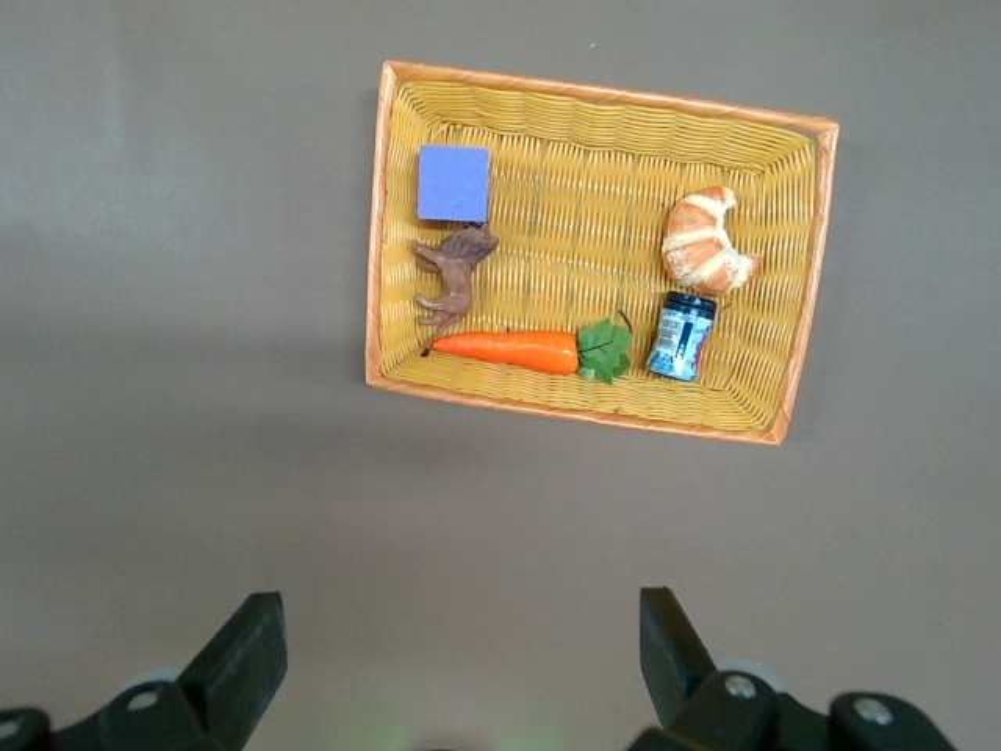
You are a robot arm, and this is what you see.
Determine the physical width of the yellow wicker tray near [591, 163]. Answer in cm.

~39.5cm

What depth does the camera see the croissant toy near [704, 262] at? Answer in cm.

~54.4cm

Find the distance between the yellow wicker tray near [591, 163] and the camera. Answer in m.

~0.576m

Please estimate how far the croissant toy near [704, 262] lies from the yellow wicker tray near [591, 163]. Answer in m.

~0.143m

